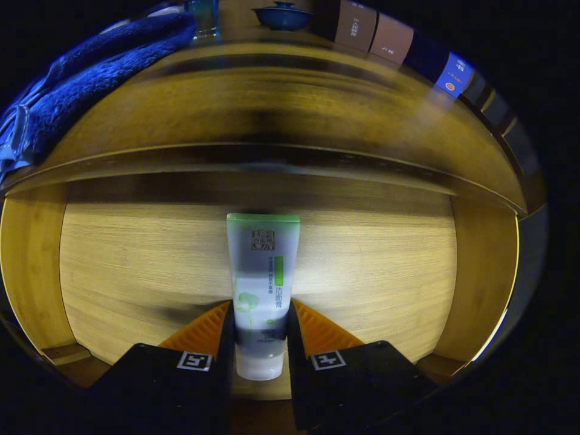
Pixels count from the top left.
Q1. Depth estimate for the surface at <251, 354>, please.
[A] 0.11m
[B] 0.06m
[C] 0.20m
A1. A

Q2. In this picture, how far from the camera is the surface at <117, 196>?
[A] 0.39m
[B] 0.23m
[C] 0.13m
A2. C

Q3. i need the depth for the tube at <263, 284>
[A] 0.11m
[B] 0.18m
[C] 0.27m
A3. A

Q4. I need to know which of the surface at <186, 185> and the surface at <411, 228> is farther from the camera.
[A] the surface at <411, 228>
[B] the surface at <186, 185>
A4. A

